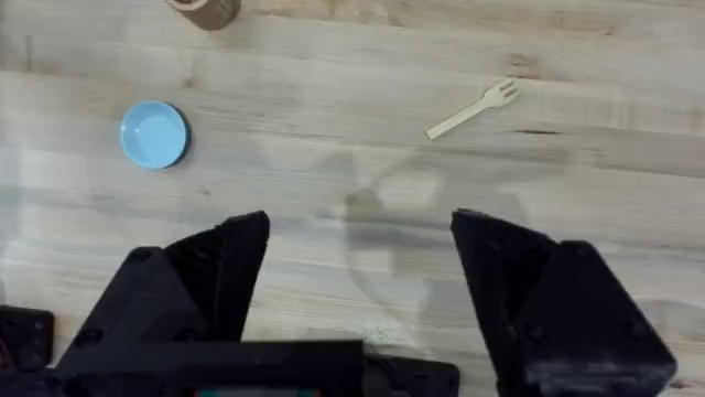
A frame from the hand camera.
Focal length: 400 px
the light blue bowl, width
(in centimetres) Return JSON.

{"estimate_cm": 8.0}

